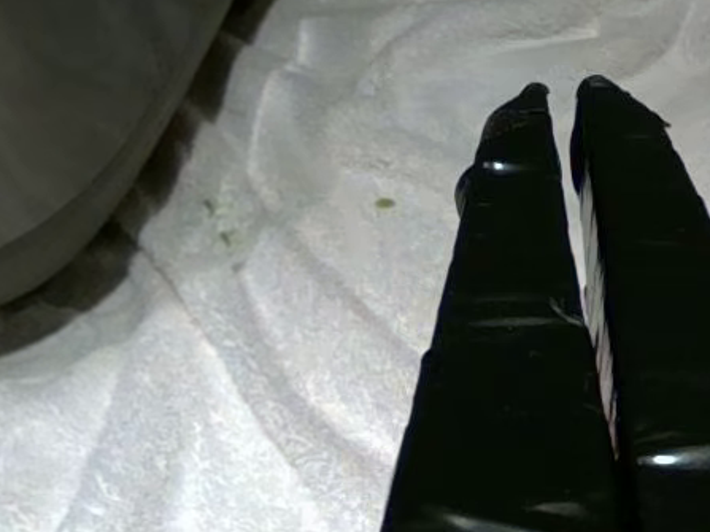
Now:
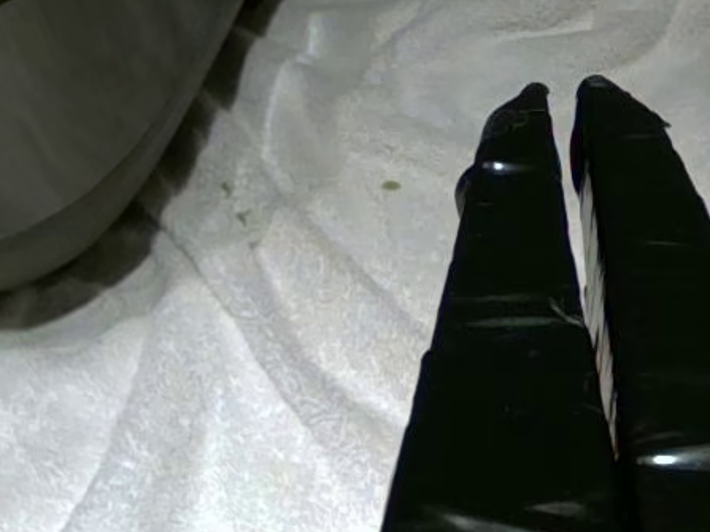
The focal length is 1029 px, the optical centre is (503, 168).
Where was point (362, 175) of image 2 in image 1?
[355, 192]
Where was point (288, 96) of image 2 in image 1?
[276, 107]
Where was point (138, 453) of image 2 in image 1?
[109, 497]
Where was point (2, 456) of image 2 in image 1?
out of view
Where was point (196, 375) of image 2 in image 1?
[174, 410]
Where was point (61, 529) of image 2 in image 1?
out of view
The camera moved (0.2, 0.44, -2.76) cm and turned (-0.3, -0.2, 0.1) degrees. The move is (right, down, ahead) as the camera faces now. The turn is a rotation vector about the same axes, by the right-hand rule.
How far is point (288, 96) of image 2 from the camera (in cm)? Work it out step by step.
Same point in image 1: (276, 107)
Lens distortion: small
With the camera's turn undone = (276, 107) rotated by (0.3, 0.2, -0.1) degrees = (280, 102)
Parallax in x = 280 − 288 = -8 px, too small to triangulate
Estimated depth ≈ 49.1 cm
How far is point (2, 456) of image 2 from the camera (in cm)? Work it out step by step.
Same point in image 1: out of view, so can't triangulate
Estimated depth ≈ 36.4 cm
